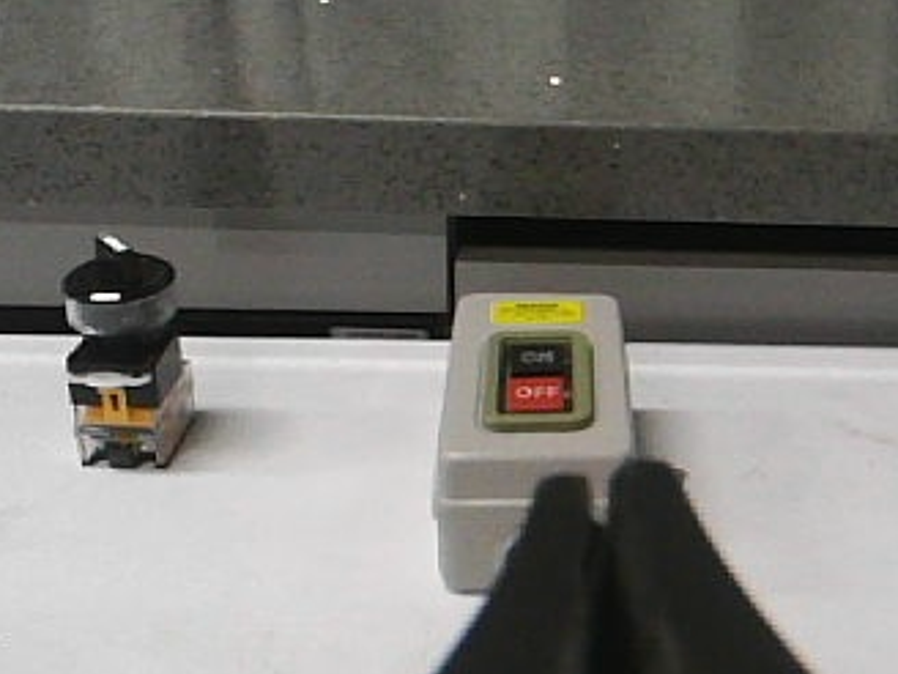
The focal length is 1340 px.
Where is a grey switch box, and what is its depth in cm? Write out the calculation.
Position in the image: (529, 428)
Opposite edges: (436, 441), (636, 441)
Apparent span = 636 - 436 = 200 px
True span ≈ 5.8 cm
Distance = focal length * true span / apparent span = 1340 * 5.8 / 200 = 38.9 cm
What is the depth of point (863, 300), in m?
0.541
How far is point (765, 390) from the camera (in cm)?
51.4
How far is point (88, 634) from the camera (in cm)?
38.2
